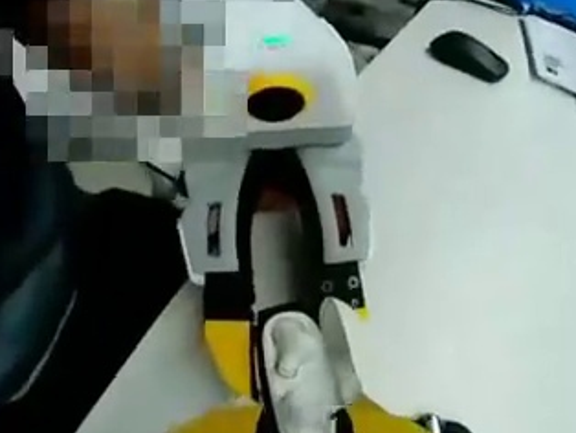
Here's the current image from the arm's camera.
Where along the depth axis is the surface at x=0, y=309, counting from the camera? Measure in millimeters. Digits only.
235
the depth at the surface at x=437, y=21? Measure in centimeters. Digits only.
51.5
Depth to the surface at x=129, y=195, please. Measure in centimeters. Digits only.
42.4
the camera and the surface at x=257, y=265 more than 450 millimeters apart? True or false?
False.
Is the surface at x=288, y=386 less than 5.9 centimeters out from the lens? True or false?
False.
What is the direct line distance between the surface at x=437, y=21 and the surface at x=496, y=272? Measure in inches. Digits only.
18.1
